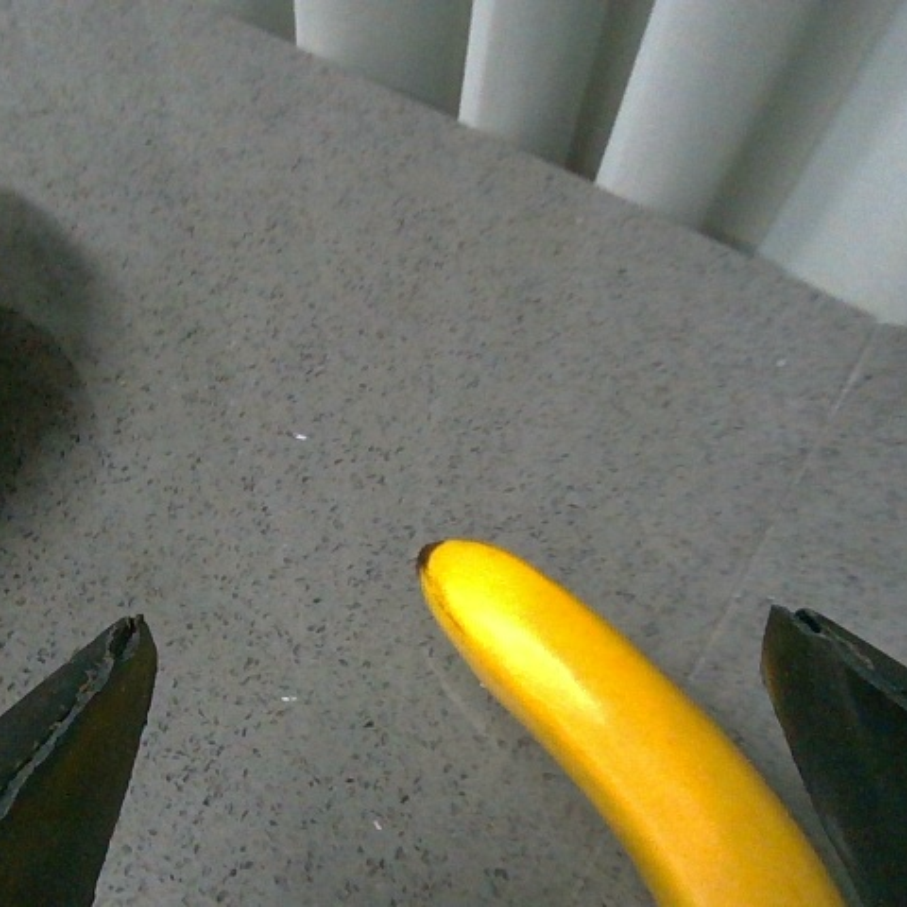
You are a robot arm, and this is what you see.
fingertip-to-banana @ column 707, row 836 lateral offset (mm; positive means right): +67
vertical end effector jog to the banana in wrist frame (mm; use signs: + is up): -88
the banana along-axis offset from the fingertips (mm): 29
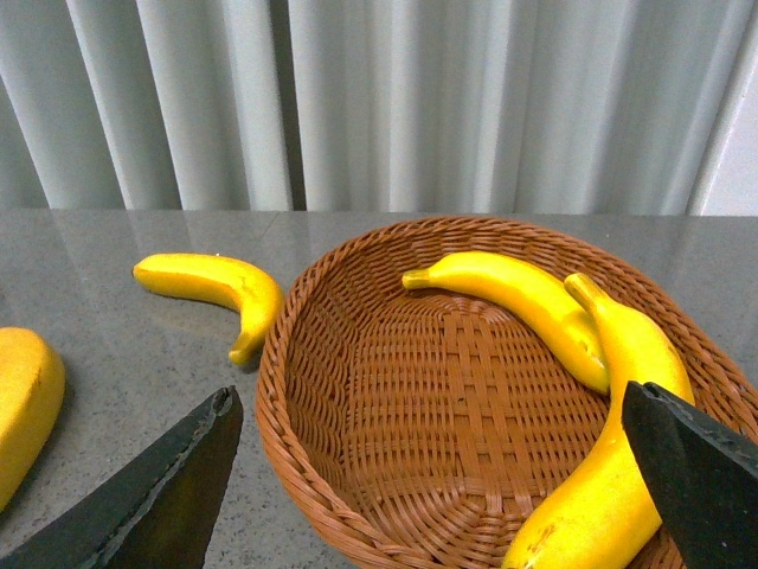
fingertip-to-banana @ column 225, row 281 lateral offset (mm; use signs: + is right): -139
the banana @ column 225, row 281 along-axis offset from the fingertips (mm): 272
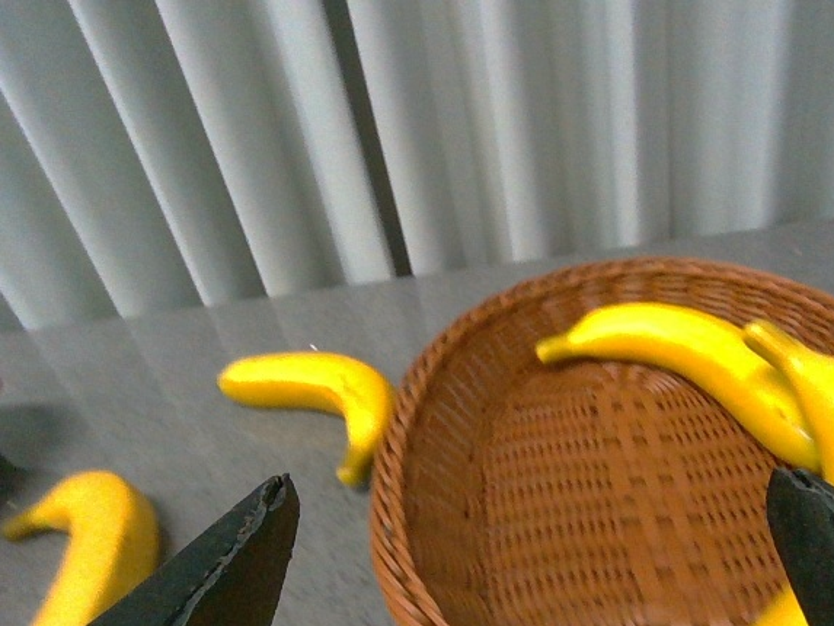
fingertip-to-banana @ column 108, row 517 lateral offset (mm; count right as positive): -205
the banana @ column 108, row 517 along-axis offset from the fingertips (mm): 151
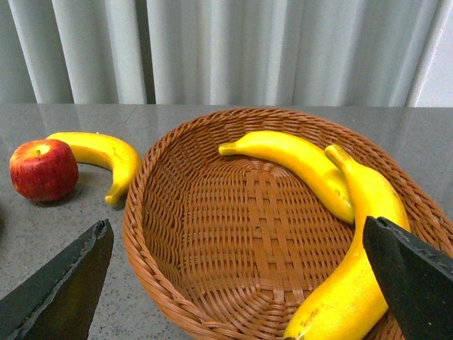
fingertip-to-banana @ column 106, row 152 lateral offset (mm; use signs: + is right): -132
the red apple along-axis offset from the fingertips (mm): 207
